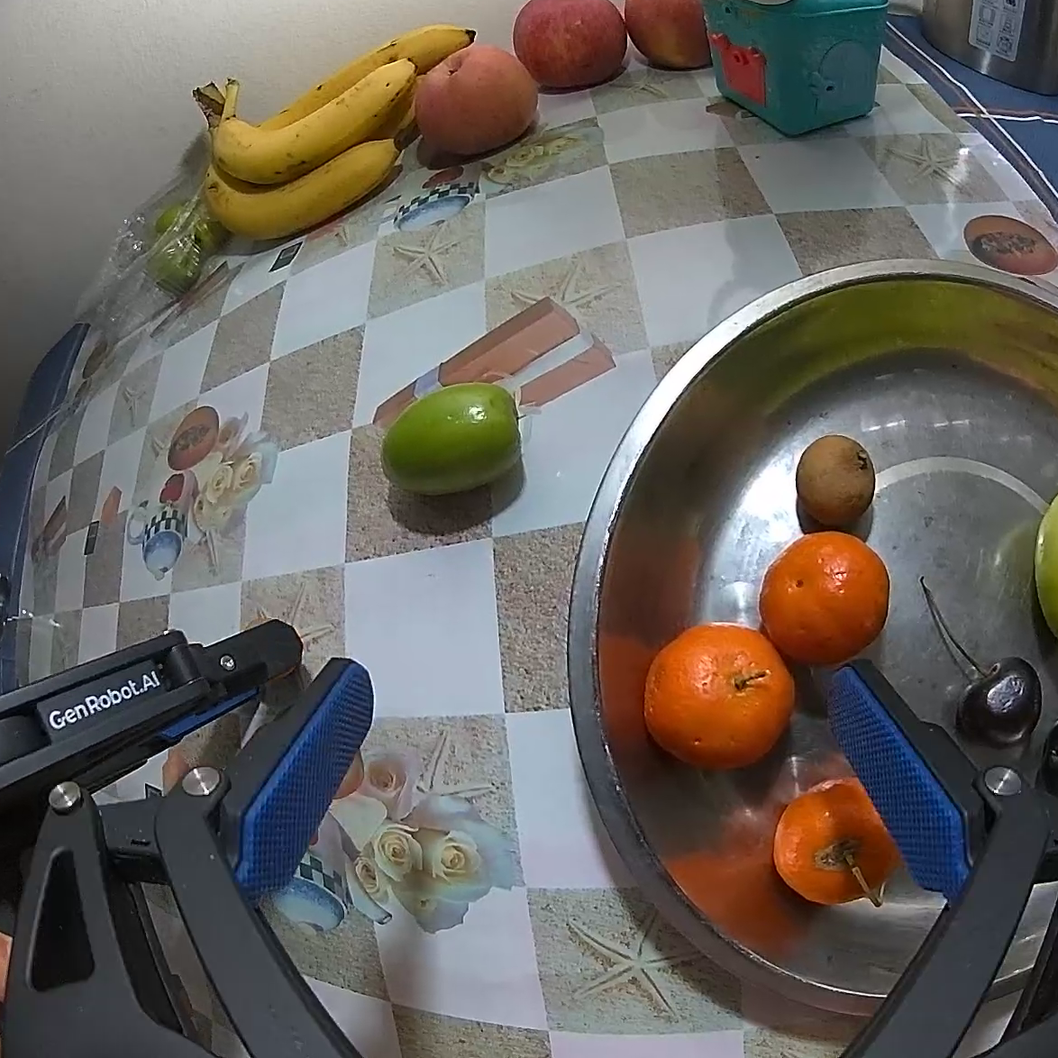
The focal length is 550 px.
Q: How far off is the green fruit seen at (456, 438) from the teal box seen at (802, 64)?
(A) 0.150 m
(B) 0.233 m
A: B
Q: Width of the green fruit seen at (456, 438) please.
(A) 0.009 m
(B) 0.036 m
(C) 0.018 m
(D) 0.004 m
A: B
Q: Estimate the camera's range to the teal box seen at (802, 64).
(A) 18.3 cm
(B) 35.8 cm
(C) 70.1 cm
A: A
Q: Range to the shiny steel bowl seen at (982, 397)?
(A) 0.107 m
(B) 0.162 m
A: B
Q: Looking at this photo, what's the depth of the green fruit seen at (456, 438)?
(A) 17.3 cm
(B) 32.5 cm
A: A
